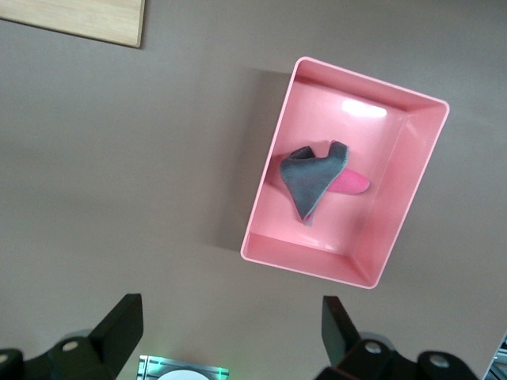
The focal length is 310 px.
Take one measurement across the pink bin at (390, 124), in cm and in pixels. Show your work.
Real size ≈ 32.6 cm
Opposite edges: (312, 274), (374, 79)
Apparent size = sqrt((374 - 312)^2 + (274 - 79)^2) = 205 px
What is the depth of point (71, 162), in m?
0.547
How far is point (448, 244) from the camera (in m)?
0.618
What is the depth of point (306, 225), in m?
0.598
